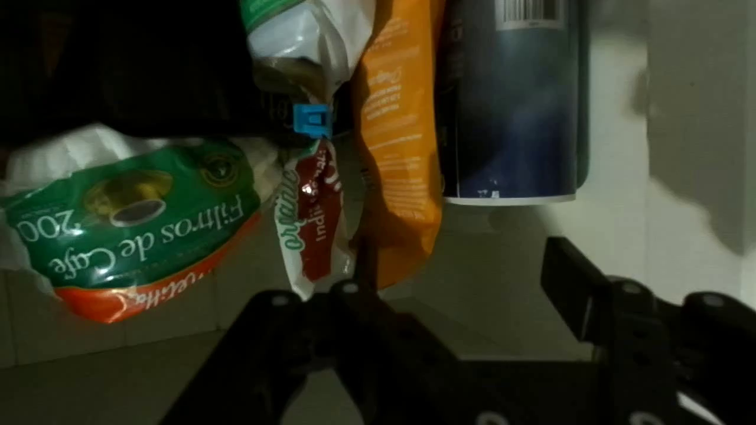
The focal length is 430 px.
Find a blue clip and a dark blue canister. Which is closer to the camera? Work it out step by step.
Blue clip: pixel (312, 121), depth ≈ 19.7 cm
Dark blue canister: pixel (511, 118), depth ≈ 23.7 cm
Depths: 19.7 < 23.7
Closer to the camera: blue clip
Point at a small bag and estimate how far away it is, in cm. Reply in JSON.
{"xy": [319, 219], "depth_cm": 23.8}
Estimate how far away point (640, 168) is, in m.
0.236
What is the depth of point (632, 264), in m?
0.251
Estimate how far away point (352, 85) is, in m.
0.233
